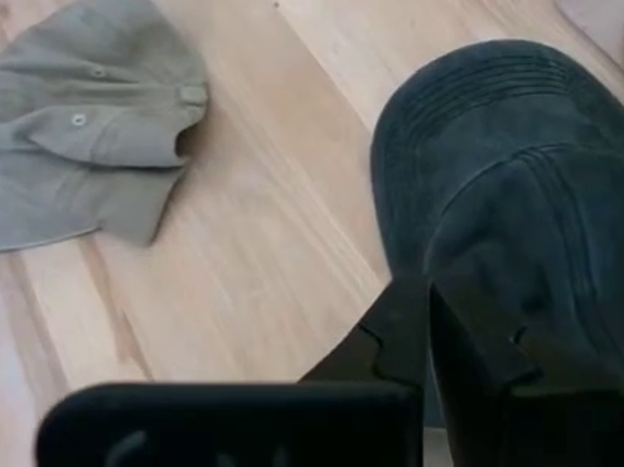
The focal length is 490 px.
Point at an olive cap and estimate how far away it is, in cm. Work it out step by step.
Location: (47, 123)
Opposite edges: (46, 19), (57, 240)
Span in the image = sqrt((57 - 46)**2 + (240 - 19)**2) = 221 px
Physical span ~ 14.8 cm
Depth = focal length * physical span / span in the image = 490 * 14.8 / 221 = 32.8 cm
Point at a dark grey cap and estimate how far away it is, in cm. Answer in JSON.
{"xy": [572, 213], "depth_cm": 22.5}
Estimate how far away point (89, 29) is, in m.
0.324
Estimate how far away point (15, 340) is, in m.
0.304
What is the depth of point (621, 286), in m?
0.224
